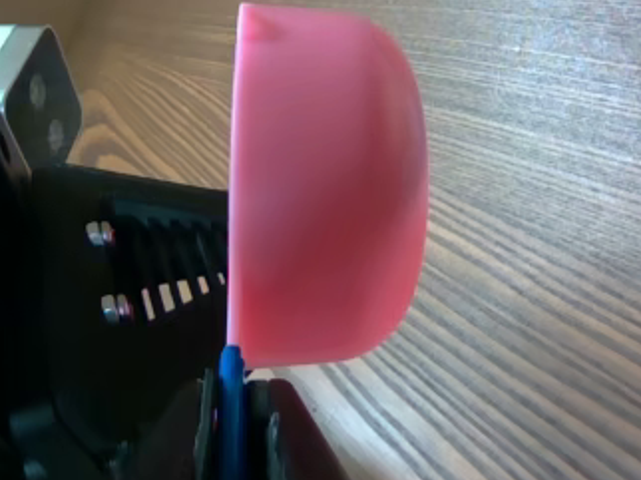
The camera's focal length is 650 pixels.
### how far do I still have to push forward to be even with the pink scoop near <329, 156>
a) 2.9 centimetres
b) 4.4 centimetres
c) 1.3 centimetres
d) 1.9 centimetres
a

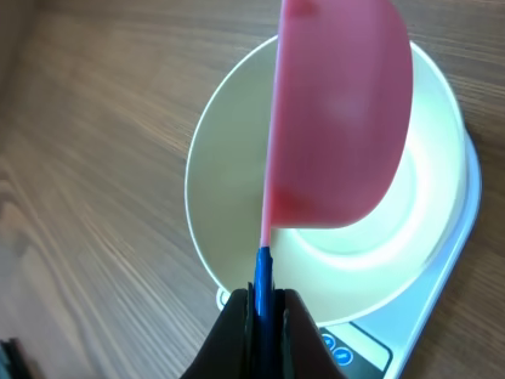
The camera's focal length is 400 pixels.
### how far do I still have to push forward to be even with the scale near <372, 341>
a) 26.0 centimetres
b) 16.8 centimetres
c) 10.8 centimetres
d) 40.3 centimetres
c

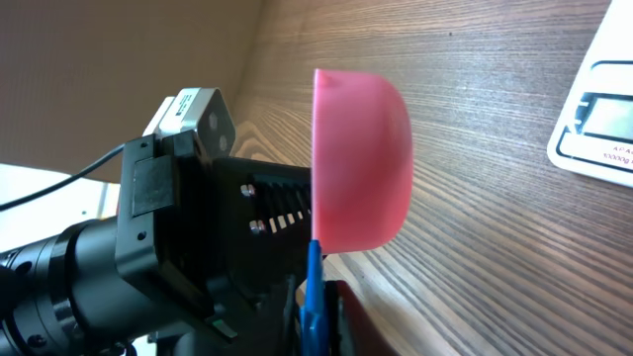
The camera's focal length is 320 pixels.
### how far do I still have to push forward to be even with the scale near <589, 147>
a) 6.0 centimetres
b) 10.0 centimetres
b

